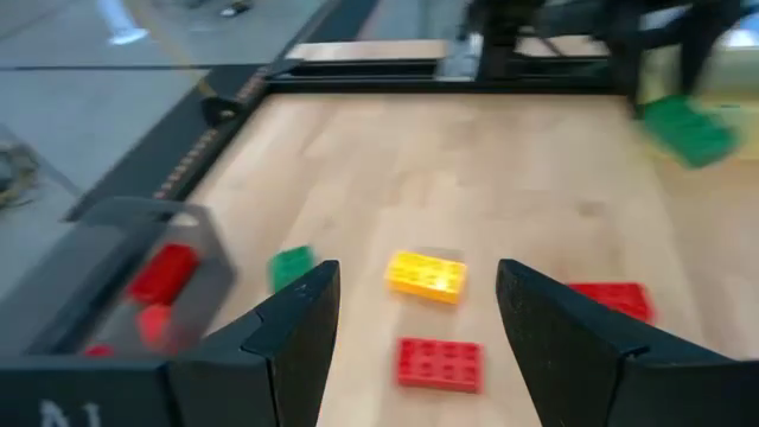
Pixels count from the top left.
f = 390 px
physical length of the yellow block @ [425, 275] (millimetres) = 69
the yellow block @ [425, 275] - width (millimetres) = 37
